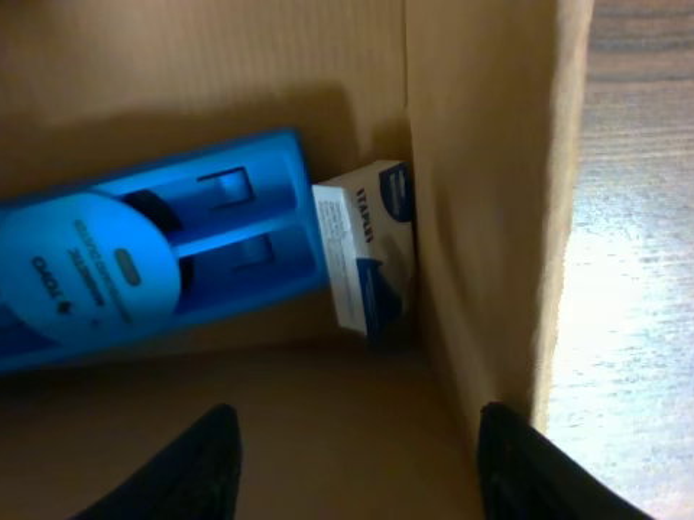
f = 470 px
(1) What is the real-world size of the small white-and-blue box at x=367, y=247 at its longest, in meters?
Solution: Around 0.055 m
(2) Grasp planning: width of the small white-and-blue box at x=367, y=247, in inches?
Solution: Around 1.2 in
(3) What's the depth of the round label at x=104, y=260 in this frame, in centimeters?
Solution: Around 14.2 cm
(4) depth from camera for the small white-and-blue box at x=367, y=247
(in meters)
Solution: Around 0.149 m
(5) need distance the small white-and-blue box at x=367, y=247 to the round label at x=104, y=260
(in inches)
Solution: Around 3.2 in
